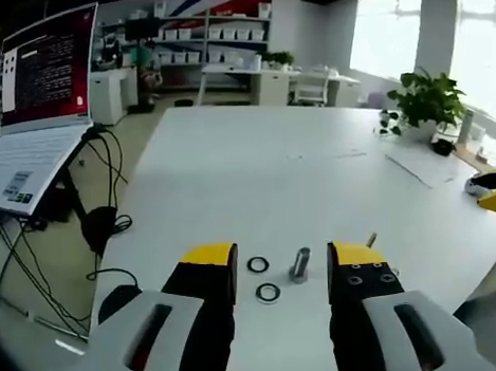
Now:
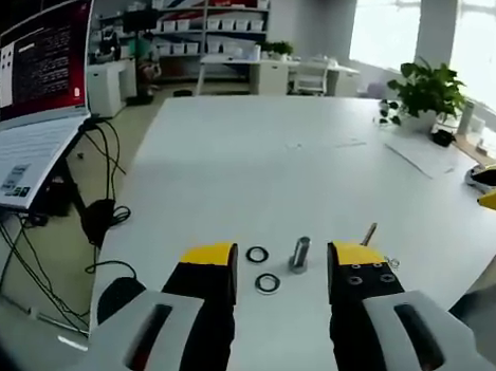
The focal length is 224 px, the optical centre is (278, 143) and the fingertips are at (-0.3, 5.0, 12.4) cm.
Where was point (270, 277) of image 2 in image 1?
[270, 287]
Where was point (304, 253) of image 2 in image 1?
[304, 263]
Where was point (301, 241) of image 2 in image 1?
[302, 252]
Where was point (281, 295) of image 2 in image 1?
[282, 304]
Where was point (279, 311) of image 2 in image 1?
[279, 319]
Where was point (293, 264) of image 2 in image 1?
[293, 274]
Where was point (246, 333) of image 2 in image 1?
[246, 337]
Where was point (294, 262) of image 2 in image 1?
[294, 272]
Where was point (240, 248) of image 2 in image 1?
[240, 252]
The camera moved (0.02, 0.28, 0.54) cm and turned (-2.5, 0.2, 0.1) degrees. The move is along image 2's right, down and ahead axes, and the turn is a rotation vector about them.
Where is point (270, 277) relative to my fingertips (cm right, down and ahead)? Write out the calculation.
Match in image 1: (270, 287)
Lens distortion: too large to triangulate
Depth ~ 29.2 cm
Right of the camera ~ -1.3 cm
Down from the camera ~ 20.0 cm
Offset = (right, down, depth) - fingertips = (-1.3, 20.0, 29.2) - (-0.3, 5.0, 12.4) = (-1.0, 15.0, 16.8) cm
If I closed now, would that point be between the fingertips? no
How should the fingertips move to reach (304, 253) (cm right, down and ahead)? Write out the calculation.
Match in image 1: (304, 263)
Lens distortion: too large to triangulate
Depth ~ 28.6 cm
Right of the camera ~ 3.6 cm
Down from the camera ~ 15.3 cm
Offset = (right, down, depth) - fingertips = (3.6, 15.3, 28.6) - (-0.3, 5.0, 12.4) = (3.9, 10.3, 16.2) cm
If I closed now, would that point be between the fingertips? no
